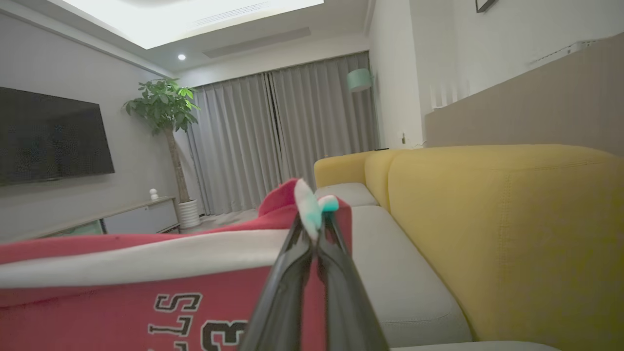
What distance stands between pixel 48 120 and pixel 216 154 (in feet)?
6.73

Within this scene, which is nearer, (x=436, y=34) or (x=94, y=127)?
(x=436, y=34)

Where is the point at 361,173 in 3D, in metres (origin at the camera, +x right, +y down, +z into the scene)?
(0.553, -0.241, 2.698)

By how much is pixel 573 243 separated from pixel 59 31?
3610 millimetres

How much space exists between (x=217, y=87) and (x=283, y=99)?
1.04 m

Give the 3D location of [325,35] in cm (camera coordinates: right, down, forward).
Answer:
(18.2, -217.6, 324.8)

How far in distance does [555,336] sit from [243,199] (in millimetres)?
3773

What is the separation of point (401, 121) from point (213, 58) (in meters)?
2.84

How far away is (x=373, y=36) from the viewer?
288.5 cm

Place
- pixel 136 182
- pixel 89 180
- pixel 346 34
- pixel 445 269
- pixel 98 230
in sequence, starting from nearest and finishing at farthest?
1. pixel 445 269
2. pixel 98 230
3. pixel 89 180
4. pixel 136 182
5. pixel 346 34

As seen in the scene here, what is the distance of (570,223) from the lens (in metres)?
0.42

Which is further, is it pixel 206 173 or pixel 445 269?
pixel 206 173

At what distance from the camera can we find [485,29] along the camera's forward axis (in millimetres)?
1235

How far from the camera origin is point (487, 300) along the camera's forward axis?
0.51m

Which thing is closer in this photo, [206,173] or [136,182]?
[136,182]

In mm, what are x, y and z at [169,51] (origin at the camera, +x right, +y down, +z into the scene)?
(-1833, -1845, 3026)

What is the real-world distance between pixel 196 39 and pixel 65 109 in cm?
162.3

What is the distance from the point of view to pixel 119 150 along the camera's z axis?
2.58m

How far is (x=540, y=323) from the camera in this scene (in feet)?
1.52

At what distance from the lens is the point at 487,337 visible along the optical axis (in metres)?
0.52

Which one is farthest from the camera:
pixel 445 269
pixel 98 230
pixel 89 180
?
pixel 89 180

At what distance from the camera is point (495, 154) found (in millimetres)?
561

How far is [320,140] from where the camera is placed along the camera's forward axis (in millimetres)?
3584
